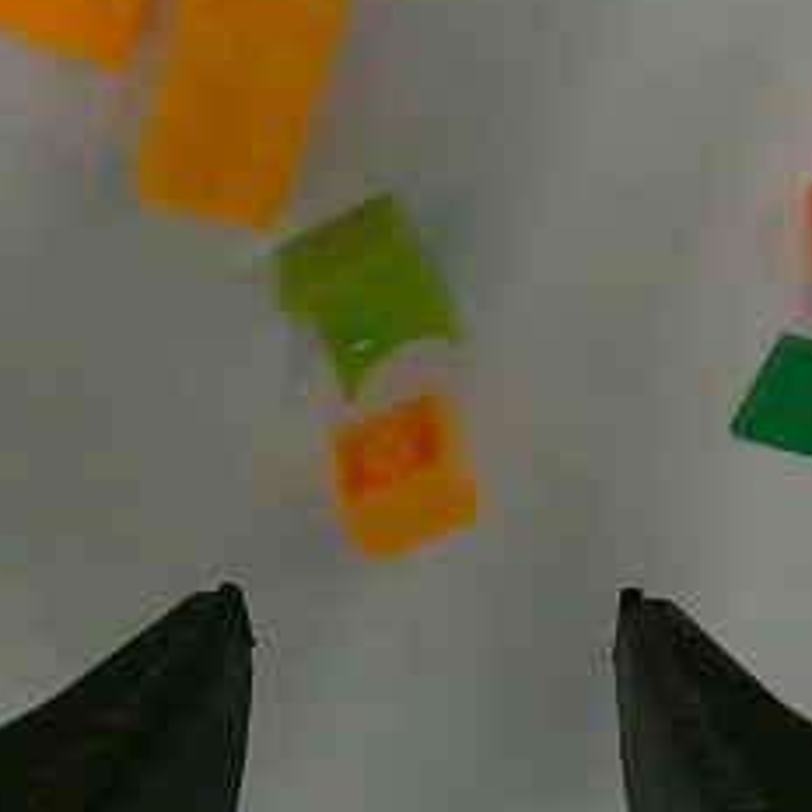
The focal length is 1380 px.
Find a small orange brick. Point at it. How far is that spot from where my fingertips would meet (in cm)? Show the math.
Where the fingertips would meet: pixel (427, 624), depth: about 14.9 cm
Small orange brick: pixel (404, 477), depth: about 16.8 cm
Forward = object depth - fingertip depth = 16.8 - 14.9 = 1.9 cm
Right of the fingertips: about -0.4 cm
Down from the fingertips: about -1.5 cm
Distance = sqrt(forward^2 + right^2 + down^2) = sqrt(1.9^2 + (-0.4)^2 + (-1.5)^2) = 2.5 cm
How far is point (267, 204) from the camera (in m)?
0.149
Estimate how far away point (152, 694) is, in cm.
11.1
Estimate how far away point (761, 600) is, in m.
0.207
